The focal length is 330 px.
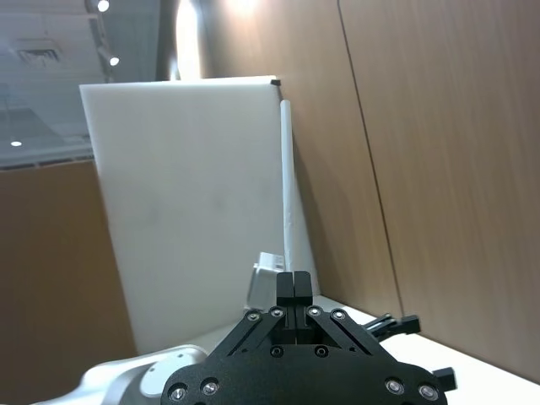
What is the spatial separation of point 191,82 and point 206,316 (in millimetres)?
638

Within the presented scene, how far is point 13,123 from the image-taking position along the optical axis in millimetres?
3149

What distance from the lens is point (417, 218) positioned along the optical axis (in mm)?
602

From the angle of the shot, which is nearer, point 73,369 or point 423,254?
point 423,254

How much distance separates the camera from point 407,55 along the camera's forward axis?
550mm

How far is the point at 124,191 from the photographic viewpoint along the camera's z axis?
0.825m

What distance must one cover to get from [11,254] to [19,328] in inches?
6.61

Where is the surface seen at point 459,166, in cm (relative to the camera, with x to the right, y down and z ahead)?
(28.6, -5.5, 50.1)

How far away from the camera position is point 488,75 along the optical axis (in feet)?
1.430

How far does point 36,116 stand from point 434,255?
381.4 centimetres

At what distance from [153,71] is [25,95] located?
4.116ft

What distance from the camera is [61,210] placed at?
0.777m

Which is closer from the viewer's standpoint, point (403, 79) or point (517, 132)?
point (517, 132)

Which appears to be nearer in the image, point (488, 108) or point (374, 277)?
point (488, 108)

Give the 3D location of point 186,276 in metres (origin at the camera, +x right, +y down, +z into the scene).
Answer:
(-0.225, 0.194, 0.872)

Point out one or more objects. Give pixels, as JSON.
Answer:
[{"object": "straw", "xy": [288, 212]}]

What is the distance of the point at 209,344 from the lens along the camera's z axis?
83.4 centimetres

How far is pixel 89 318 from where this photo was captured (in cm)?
78.9
